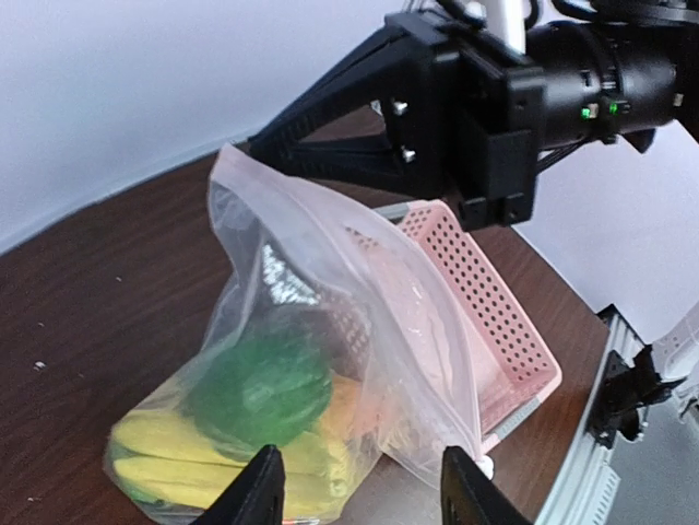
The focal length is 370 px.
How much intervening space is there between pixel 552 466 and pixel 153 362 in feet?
1.69

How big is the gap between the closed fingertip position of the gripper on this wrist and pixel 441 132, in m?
0.11

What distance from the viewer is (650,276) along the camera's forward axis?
57.0 centimetres

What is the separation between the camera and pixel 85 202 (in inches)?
15.89

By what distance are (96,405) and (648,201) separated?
858mm

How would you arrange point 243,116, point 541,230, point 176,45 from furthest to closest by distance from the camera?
point 541,230 > point 243,116 > point 176,45

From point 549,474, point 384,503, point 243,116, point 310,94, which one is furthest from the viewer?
point 243,116

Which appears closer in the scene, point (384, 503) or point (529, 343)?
point (384, 503)

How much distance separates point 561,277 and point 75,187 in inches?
34.87

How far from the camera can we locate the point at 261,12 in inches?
16.49

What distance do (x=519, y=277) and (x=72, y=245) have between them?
68.1cm

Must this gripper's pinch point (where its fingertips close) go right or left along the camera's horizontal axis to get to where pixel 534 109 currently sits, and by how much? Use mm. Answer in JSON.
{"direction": "right", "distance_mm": 54}

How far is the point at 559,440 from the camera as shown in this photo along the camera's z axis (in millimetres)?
437

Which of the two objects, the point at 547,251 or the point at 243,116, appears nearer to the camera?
the point at 243,116

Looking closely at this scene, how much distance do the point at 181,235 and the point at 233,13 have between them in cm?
30.7

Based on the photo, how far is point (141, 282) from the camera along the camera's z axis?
0.38m

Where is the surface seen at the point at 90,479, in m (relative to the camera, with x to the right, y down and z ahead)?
(-0.255, 0.195, 0.246)

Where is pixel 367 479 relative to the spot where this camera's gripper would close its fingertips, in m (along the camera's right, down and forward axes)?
(0.008, 0.160, 0.248)

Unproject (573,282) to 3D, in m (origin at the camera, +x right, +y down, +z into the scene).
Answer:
(0.456, 0.019, 0.690)

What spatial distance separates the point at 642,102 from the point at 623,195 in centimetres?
55.8

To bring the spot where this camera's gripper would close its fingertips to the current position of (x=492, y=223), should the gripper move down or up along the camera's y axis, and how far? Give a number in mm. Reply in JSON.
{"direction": "up", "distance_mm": 72}

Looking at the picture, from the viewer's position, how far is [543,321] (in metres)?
0.56

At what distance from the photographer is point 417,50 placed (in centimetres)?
10.9

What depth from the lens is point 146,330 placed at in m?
0.35

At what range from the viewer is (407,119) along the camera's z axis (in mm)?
126

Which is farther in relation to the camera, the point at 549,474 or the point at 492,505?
the point at 549,474

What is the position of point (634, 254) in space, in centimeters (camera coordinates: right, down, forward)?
(53.3, -3.7, 57.6)
